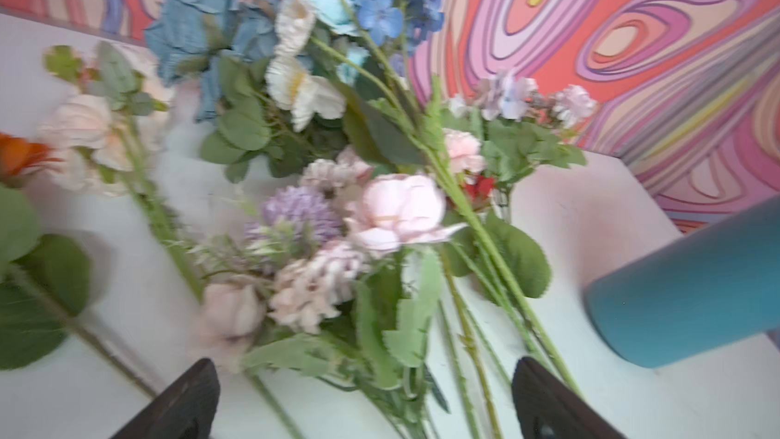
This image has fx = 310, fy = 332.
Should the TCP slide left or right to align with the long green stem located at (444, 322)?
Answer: Looks like right.
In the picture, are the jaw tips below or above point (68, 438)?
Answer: In the picture, the jaw tips are above point (68, 438).
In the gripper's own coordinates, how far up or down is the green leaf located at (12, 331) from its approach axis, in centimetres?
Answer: The TCP, moving up or down in gripper coordinates to center on the green leaf located at (12, 331), needs to go 6.1 cm down.
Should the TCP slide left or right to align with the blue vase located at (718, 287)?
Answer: Looks like right.
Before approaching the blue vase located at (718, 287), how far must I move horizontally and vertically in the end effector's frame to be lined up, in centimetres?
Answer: To line the gripper up with the blue vase located at (718, 287) in its own frame, it should move 28.7 cm to the right and 8.2 cm down.
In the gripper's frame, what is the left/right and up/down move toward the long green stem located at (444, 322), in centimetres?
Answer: It's 7.7 cm to the right and 14.0 cm down.
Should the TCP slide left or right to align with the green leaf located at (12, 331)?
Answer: Looks like left.
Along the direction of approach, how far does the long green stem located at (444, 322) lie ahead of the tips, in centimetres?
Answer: 15.2 cm ahead.
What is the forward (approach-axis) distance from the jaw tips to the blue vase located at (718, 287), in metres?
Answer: That'd be 0.128 m.
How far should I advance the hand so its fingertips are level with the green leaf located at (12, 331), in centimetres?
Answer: Close to 7.4 cm.
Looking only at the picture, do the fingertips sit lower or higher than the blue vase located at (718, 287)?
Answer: In the picture, the fingertips appear lower than the blue vase located at (718, 287).
